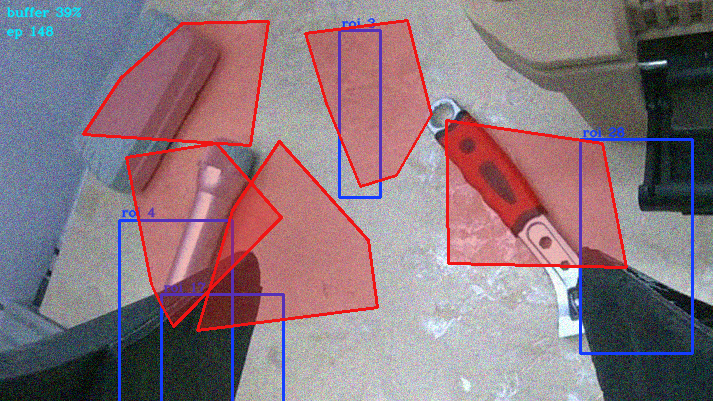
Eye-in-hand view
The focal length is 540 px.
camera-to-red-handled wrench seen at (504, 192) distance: 39.0 cm
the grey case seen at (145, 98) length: 19.8 cm
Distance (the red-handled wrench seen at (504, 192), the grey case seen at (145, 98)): 42.6 cm
